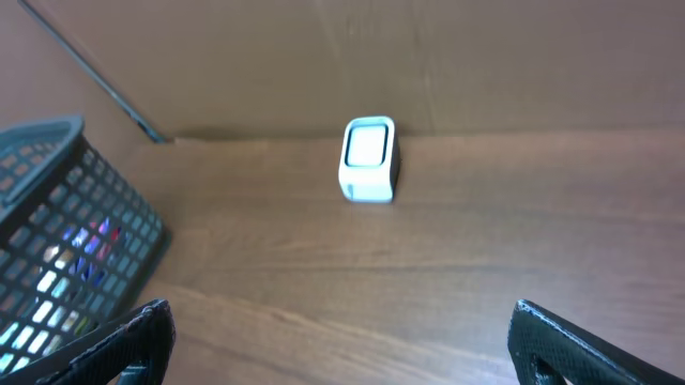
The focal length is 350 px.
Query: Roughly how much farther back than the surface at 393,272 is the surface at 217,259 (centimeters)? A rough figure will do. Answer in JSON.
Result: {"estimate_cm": 13}
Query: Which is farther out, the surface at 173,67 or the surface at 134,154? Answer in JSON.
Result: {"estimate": "surface at 134,154"}
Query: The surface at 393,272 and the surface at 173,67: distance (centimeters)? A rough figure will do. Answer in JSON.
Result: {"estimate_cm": 64}
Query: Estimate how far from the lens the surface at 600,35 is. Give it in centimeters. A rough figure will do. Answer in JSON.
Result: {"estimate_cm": 44}
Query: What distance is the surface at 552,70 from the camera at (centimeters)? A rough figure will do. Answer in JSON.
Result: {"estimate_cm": 49}
